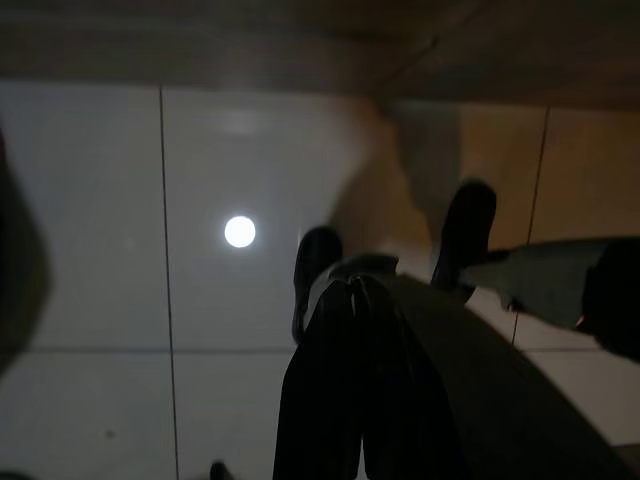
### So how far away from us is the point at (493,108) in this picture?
about 23.2 inches

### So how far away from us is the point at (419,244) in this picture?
about 24.4 inches

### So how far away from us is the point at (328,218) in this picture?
about 23.6 inches

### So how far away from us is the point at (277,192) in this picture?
about 22.9 inches

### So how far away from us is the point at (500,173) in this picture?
about 24.4 inches

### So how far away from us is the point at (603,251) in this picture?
about 12.5 inches

